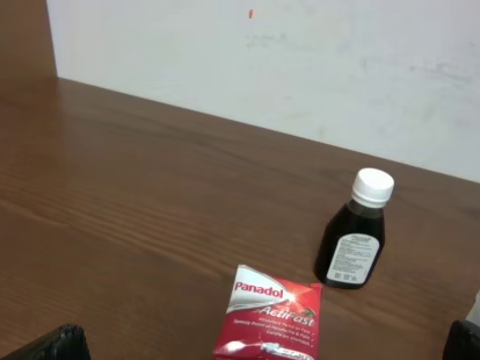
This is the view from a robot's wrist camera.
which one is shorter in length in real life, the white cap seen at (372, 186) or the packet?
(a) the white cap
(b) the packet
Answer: a
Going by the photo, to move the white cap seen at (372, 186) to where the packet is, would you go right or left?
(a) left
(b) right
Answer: a
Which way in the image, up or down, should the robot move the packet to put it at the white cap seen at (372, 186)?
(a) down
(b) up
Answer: b
